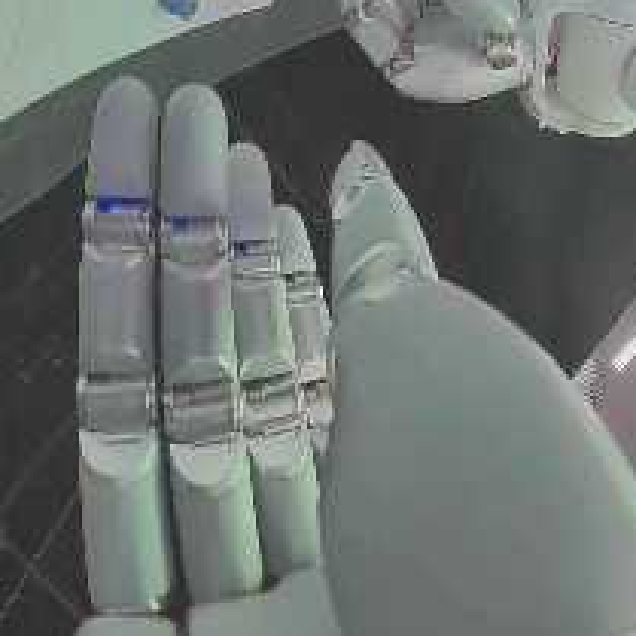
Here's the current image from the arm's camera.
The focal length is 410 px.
Prompt: Can you tell how far the surface at [521, 281] is from the camera? Answer in a sentence.
Response: From the lens, the surface at [521, 281] is about 1230 millimetres away.

Prompt: Along the viewing direction, how far away is the surface at [114, 13]? Answer in a sentence.
Response: In camera coordinates, the surface at [114, 13] has a depth of 217 millimetres.

Prompt: What is the direct line distance between the surface at [114, 13] and the surface at [138, 4]? Answer in a sentence.
Response: distance from the surface at [114, 13] to the surface at [138, 4] is roughly 21 millimetres

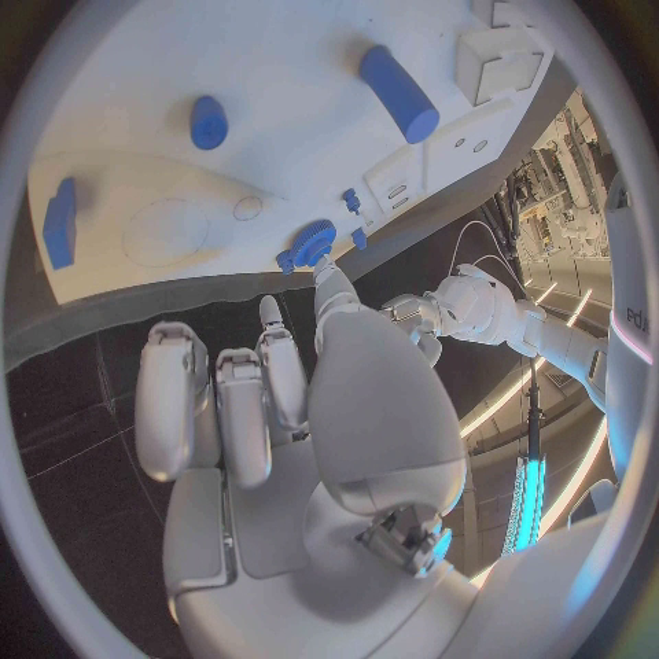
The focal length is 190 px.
Prompt: Can you tell how far the surface at [282, 184] is from the camera? Answer in a sentence.
Response: From the lens, the surface at [282, 184] is about 107 millimetres away.

Prompt: Along the viewing direction, how far away is the surface at [267, 157]? Answer in a sentence.
Response: In camera coordinates, the surface at [267, 157] has a depth of 81 millimetres.

Prompt: What is the direct line distance between the surface at [309, 128] and the surface at [356, 251]? Answer in a sentence.
Response: distance from the surface at [309, 128] to the surface at [356, 251] is roughly 328 millimetres

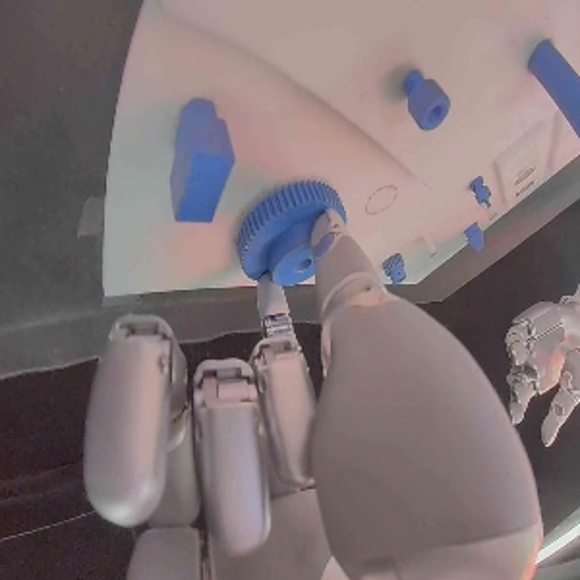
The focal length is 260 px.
Prompt: Can you tell how far the surface at [550, 128] is from the camera? Answer in a sentence.
Response: From the lens, the surface at [550, 128] is about 133 millimetres away.

Prompt: Along the viewing direction, how far away is the surface at [281, 238]? Answer in a sentence.
Response: In camera coordinates, the surface at [281, 238] has a depth of 128 millimetres.

Prompt: What is the direct line distance between the surface at [178, 149] and the surface at [196, 298]? Answer in a sentence.
Response: distance from the surface at [178, 149] to the surface at [196, 298] is roughly 115 millimetres

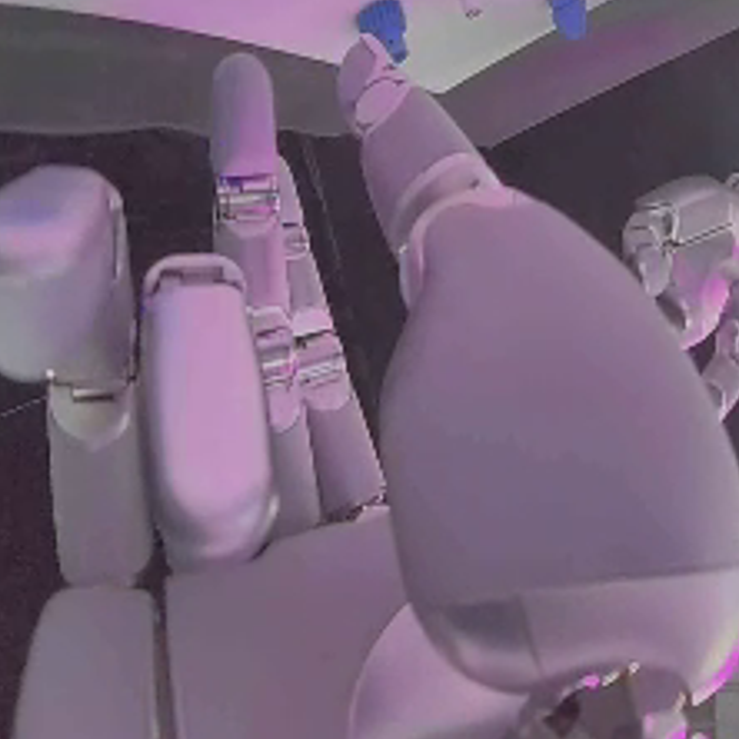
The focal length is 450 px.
Prompt: Can you tell how far the surface at [484, 24] is from the camera? Answer in a sentence.
Response: From the lens, the surface at [484, 24] is about 226 millimetres away.

Prompt: Along the viewing direction, how far away is the surface at [444, 78]? Answer in a sentence.
Response: In camera coordinates, the surface at [444, 78] has a depth of 301 millimetres.

Prompt: What is the direct line distance between the surface at [124, 104] and the surface at [444, 78]? Answer in a sentence.
Response: distance from the surface at [124, 104] to the surface at [444, 78] is roughly 227 millimetres

